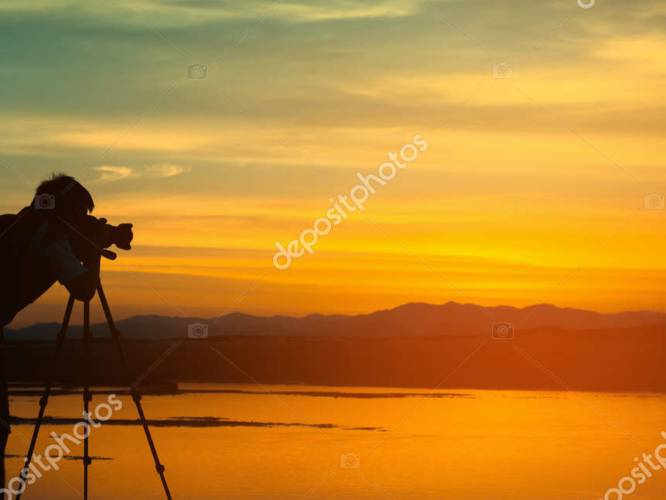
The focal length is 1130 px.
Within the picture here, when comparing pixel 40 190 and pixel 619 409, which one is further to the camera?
pixel 619 409

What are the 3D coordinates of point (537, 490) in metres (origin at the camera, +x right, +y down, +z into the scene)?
(1.98, 2.33, 10.90)

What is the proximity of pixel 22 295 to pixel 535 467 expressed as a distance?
6653mm

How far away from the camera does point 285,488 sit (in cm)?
1081

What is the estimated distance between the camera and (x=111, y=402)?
72.9ft

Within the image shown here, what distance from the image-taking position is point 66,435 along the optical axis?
604 inches

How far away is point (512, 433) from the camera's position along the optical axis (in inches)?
666

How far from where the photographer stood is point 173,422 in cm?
1789

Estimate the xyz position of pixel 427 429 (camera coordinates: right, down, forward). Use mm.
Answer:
(1467, 2790, 17494)

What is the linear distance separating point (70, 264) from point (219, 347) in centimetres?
5372

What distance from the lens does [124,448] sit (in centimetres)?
1426

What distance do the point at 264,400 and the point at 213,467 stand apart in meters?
12.2

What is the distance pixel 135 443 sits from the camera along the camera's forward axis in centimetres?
1490

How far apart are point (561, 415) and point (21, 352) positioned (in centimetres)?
4533

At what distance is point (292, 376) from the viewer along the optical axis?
127 ft

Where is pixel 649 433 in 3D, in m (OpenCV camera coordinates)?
(4.66, 2.70, 16.71)

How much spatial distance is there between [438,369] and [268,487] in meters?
33.9

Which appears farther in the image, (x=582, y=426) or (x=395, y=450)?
(x=582, y=426)

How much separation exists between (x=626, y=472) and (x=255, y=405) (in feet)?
37.5

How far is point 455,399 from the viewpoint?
25.8 meters

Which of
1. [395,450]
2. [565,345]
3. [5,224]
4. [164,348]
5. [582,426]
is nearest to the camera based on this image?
[5,224]

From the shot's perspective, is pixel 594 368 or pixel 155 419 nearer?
pixel 155 419

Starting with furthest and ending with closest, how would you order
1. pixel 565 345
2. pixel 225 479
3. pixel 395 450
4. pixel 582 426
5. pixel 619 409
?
1. pixel 565 345
2. pixel 619 409
3. pixel 582 426
4. pixel 395 450
5. pixel 225 479
